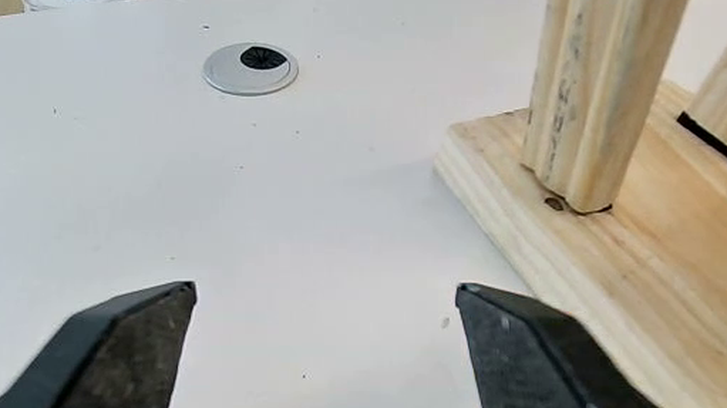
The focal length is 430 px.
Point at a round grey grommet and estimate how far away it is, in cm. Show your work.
Pixel: (246, 67)
Edges: (204, 68), (298, 68)
Span in pixels = 298 − 204 = 94 px
Physical span ≈ 5.9 cm
Depth = focal length × physical span / span in pixels = 430 × 5.9 / 94 = 27.0 cm
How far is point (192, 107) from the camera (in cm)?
24.7
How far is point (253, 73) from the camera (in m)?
0.27
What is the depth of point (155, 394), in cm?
7.9
